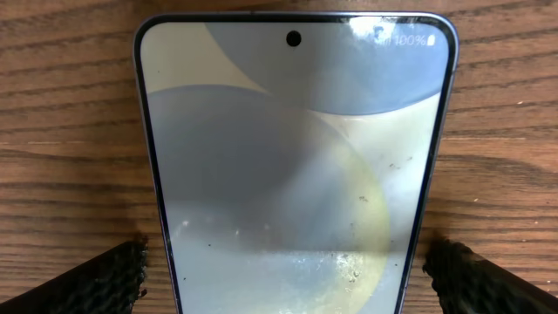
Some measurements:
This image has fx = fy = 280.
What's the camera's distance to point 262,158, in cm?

8.2

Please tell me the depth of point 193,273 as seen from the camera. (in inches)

3.8

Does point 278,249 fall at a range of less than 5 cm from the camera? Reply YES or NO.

NO

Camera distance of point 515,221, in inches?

3.6

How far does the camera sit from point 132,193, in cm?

8.9

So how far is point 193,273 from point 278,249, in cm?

3.1

